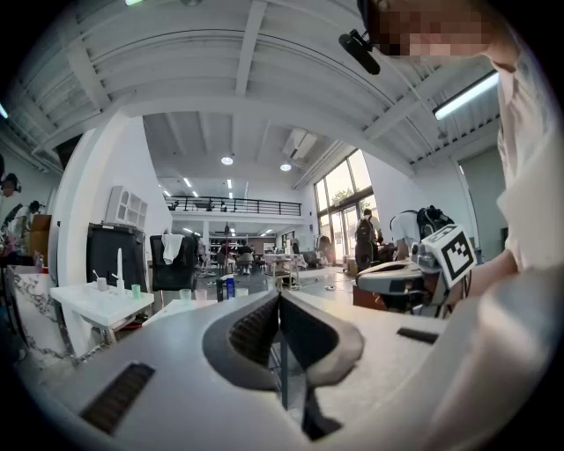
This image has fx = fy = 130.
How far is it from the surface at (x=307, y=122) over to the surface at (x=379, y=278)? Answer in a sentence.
My estimate is 6.3 feet.
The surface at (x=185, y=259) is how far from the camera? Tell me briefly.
Depth: 4.2 feet.
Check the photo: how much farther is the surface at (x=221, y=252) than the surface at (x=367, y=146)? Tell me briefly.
Around 8.4 feet, I think.
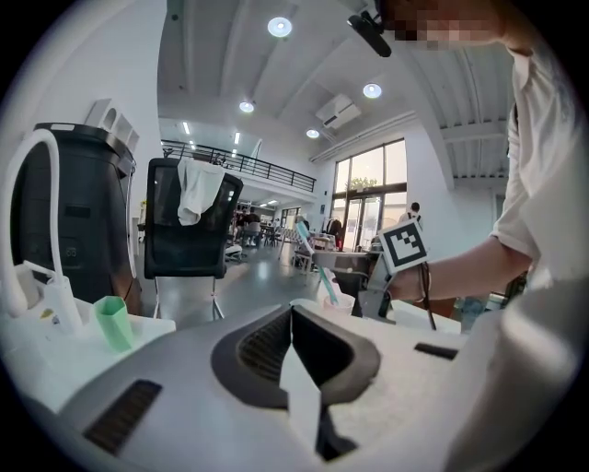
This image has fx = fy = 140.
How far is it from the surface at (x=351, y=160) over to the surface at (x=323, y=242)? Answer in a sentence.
My estimate is 16.3 feet.
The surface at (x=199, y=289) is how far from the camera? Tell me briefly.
Depth: 4.0 feet.
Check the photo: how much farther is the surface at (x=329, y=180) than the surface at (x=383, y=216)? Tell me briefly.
Around 6.3 feet, I think.
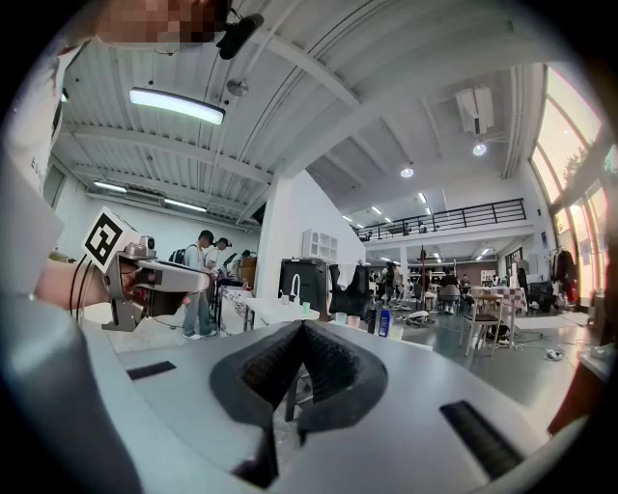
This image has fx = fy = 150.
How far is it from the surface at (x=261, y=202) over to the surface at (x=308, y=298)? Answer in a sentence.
My estimate is 7.7 feet.
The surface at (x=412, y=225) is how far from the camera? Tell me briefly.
Depth: 17.7 feet.
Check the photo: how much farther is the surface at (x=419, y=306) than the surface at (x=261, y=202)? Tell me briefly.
Around 1.8 feet, I think.
